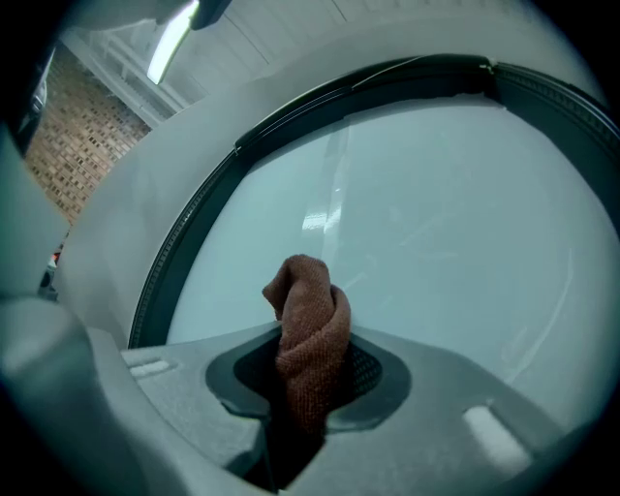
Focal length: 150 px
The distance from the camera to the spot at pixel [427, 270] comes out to 0.09 m.
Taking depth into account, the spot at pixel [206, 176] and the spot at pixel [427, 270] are 0.67 m apart.
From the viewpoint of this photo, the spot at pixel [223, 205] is 0.44 m away.
